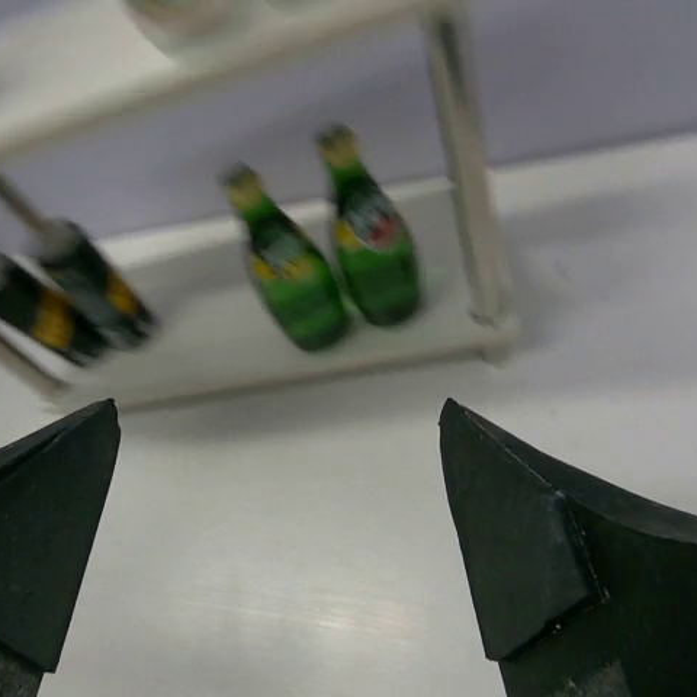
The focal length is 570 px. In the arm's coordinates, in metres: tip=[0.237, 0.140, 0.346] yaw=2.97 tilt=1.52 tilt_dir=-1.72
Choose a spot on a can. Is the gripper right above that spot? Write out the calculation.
Can: at (70, 257)
Spot straight below the gripper: (465, 636)
Error right in the image: about -0.280 m
Error up in the image: about 0.301 m
Image right, in the arm's axes = (cos(yaw), sin(yaw)) = (cos(2.97), sin(2.97)) = (-0.985, 0.171)
Image up, in the arm's axes = (-sin(yaw), cos(yaw)) = (-0.171, -0.985)
Move = error right * image right + error up * image up = -0.280 * (-0.985, 0.171) + 0.301 * (-0.171, -0.985) = (0.224, -0.344) m
Goal = tip + move = (0.237, 0.140) + (0.224, -0.344) = (0.461, -0.204) m
Length of the move = sqrt(0.224^2 + (-0.344)^2) = 0.411 m
Lined up (within 0.02 m)? 0.411 >= 0.02, so no
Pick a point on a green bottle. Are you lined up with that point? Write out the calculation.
Green bottle: at (292, 276)
Spot straight below the gripper: (465, 636)
Error right in the image: about -0.075 m
Error up in the image: about 0.239 m
Image right, in the arm's axes = (cos(yaw), sin(yaw)) = (cos(2.97), sin(2.97)) = (-0.985, 0.171)
Image up, in the arm's axes = (-sin(yaw), cos(yaw)) = (-0.171, -0.985)
Move = error right * image right + error up * image up = -0.075 * (-0.985, 0.171) + 0.239 * (-0.171, -0.985) = (0.033, -0.248) m
Goal = tip + move = (0.237, 0.140) + (0.033, -0.248) = (0.270, -0.108) m
Length of the move = sqrt(0.033^2 + (-0.248)^2) = 0.250 m
Lined up (within 0.02 m)? 0.250 >= 0.02, so no
